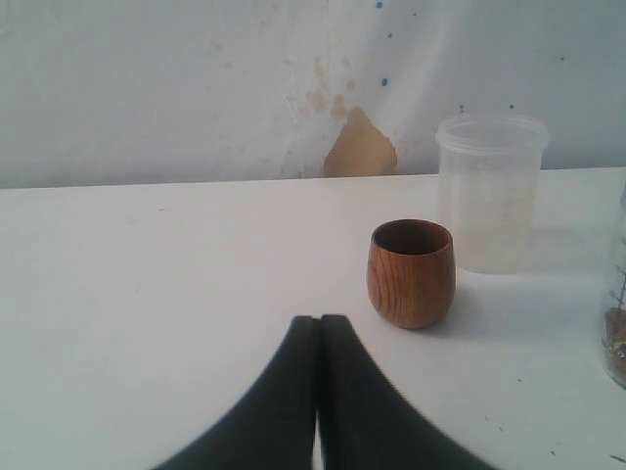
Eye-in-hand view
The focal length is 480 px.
### What is the direct line distance between pixel (559, 328) and pixel (450, 380), in centimeters? Reply in plain English.
In the real scene, pixel (559, 328) and pixel (450, 380) are separated by 11.8 centimeters, point to point.

### How much is the distance from pixel (502, 131) to pixel (548, 150), in centimeters? Reply in plain English.
Straight-line distance, pixel (502, 131) to pixel (548, 150): 33.6 centimeters.

### Pixel (548, 150) is how far from the camera, in centimeters? Reply in plain English.
In this image, the depth of pixel (548, 150) is roughly 77.9 centimeters.

### How much distance separates the camera from pixel (372, 115), in centimeters? Reply in plain English.
In this image, the depth of pixel (372, 115) is roughly 76.3 centimeters.

### Give an estimate of the distance between pixel (625, 98) and pixel (348, 77). (Unit: centimeters) Reply in plain English.
Pixel (625, 98) and pixel (348, 77) are 41.9 centimeters apart.

### What is the distance between the camera and pixel (450, 380), in centimeters? Reply in plain English.
The estimated depth of pixel (450, 380) from the camera is 36.4 centimeters.

### Which would the camera see as farther away: pixel (502, 131) or pixel (559, 328)? Reply in plain English.
Between pixel (502, 131) and pixel (559, 328), the greater distance from the camera belongs to pixel (502, 131).

### So how far away from us is pixel (625, 98) in this picture, in centimeters? Reply in plain English.
The z-distance from the camera to pixel (625, 98) is 73.5 centimeters.

